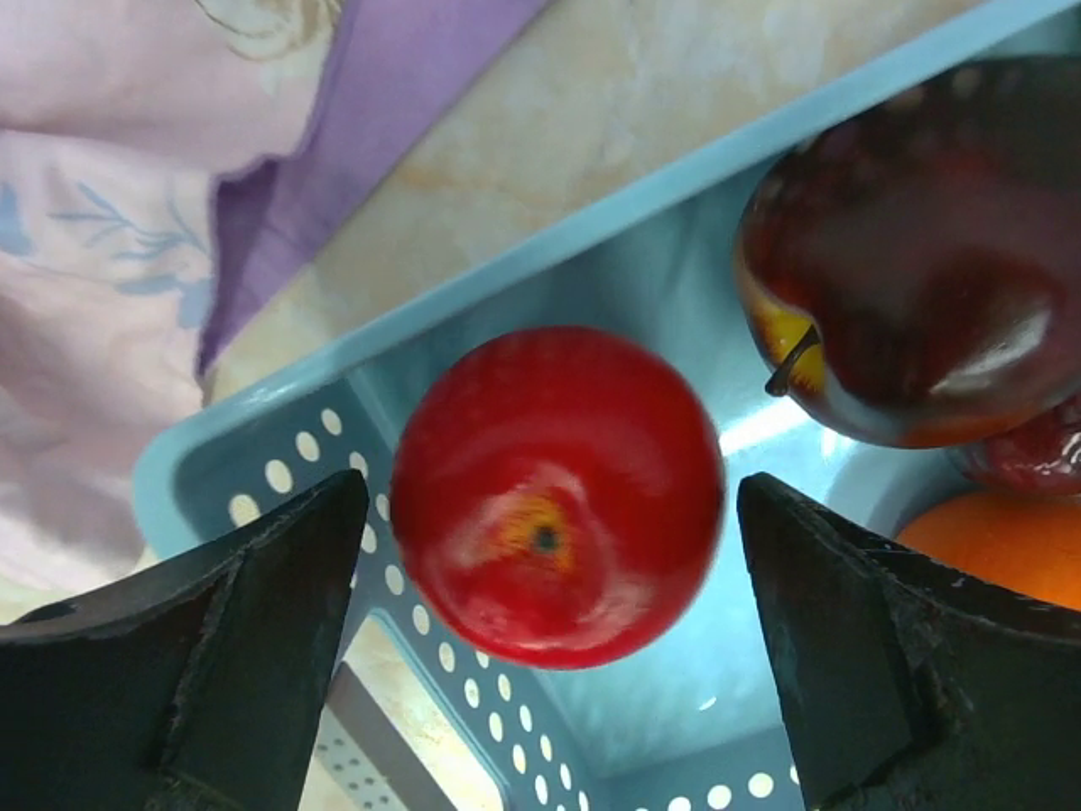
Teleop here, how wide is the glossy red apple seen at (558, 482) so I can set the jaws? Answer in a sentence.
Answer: The real-world width of the glossy red apple seen at (558, 482) is close to 67 millimeters.
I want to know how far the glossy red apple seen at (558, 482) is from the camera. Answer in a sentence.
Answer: The glossy red apple seen at (558, 482) lies at roughly 119 millimeters from the camera.
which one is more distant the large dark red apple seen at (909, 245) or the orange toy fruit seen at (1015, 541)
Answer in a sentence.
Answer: Checking the large dark red apple seen at (909, 245) against the orange toy fruit seen at (1015, 541), the farther from the camera turns out to be the orange toy fruit.
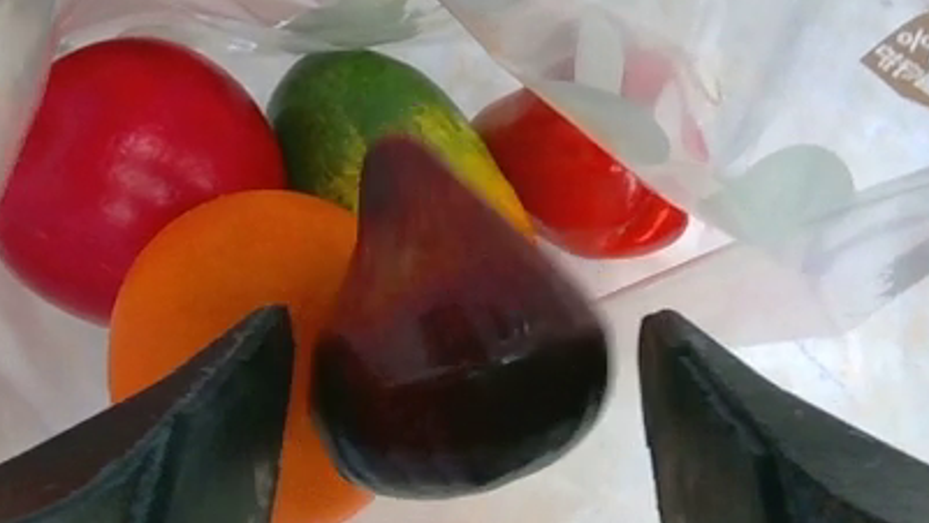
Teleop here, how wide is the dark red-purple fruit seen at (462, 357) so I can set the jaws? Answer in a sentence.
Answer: The real-world width of the dark red-purple fruit seen at (462, 357) is close to 39 millimeters.
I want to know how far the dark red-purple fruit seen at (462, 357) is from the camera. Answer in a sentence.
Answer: The dark red-purple fruit seen at (462, 357) lies at roughly 113 millimeters from the camera.
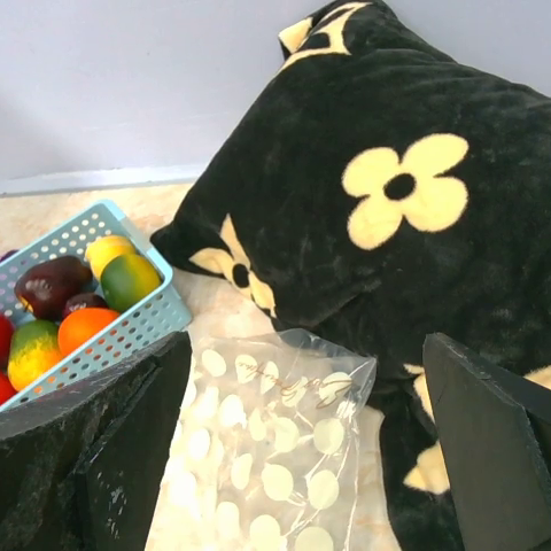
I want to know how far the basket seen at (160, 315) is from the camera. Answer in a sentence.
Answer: The basket seen at (160, 315) lies at roughly 502 millimeters from the camera.
